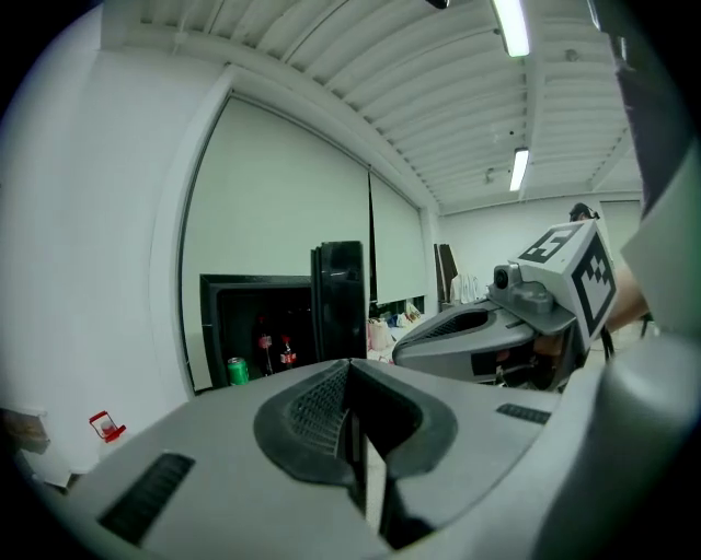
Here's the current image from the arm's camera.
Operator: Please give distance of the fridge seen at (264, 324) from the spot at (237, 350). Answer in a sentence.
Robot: A string stretched from the fridge seen at (264, 324) to the spot at (237, 350) would measure 0.5 ft.
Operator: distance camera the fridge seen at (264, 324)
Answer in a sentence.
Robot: Looking through the camera, the fridge seen at (264, 324) is about 2.0 ft away.
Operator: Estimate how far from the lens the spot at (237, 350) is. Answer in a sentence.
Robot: From the viewpoint of this photo, the spot at (237, 350) is 1.8 ft away.
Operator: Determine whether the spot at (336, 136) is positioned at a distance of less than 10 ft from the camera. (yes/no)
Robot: yes
